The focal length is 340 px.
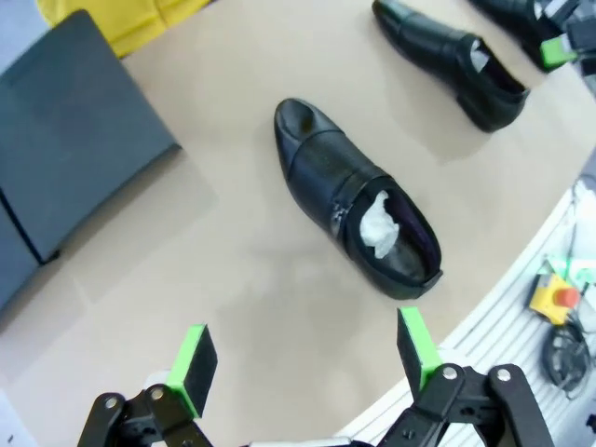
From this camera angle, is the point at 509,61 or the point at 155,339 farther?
the point at 509,61

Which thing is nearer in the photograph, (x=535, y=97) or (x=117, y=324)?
(x=117, y=324)

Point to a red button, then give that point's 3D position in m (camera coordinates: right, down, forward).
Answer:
[571,297], at (0.482, 0.122, 0.452)

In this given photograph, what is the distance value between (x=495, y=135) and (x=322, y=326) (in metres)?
0.378

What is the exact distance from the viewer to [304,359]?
0.382m

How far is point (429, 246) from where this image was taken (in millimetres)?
325

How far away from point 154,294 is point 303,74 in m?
0.348

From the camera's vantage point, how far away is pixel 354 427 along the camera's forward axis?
498 mm

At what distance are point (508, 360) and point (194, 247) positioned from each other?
1.950ft

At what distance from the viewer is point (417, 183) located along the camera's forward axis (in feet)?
1.381

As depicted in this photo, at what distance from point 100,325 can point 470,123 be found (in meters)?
0.585

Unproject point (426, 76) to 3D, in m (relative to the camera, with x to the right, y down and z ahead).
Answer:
(0.190, -0.227, 0.447)

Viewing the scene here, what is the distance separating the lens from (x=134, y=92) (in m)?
0.330

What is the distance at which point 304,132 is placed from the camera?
37.7 centimetres

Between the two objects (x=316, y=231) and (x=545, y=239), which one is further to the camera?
(x=545, y=239)

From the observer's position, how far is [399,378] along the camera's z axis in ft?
1.260

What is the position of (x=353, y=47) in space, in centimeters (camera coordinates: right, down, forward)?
(8.0, -26.6, 44.6)

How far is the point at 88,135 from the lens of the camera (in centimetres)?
32.2
